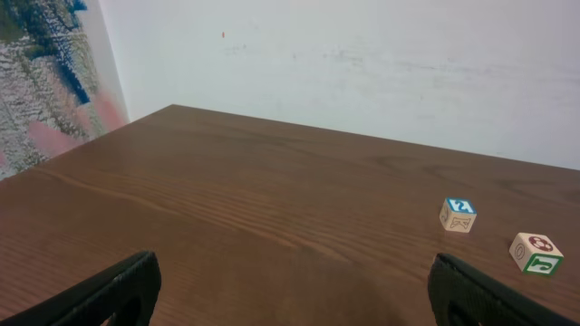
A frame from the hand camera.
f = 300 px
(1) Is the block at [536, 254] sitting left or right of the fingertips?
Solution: right
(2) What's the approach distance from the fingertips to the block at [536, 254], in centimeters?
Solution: 15.8 centimetres
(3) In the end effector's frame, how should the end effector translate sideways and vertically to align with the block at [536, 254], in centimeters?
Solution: right: 25.2 centimetres, down: 14.4 centimetres
